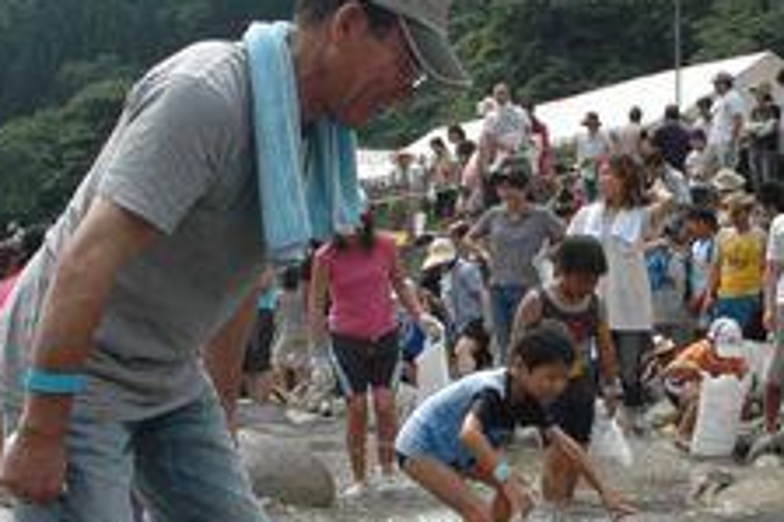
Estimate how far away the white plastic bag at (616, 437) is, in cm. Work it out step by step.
Opposite edges: (599, 408), (631, 467)
True size: about 35.4 cm
Size in the image = sqrt((631 - 599)^2 + (467 - 408)^2) = 67 px
Focal length: about 1610 px
Distance from the camera = focal length * true size / size in the image = 1610 * 35.4 / 67 = 850.7 cm
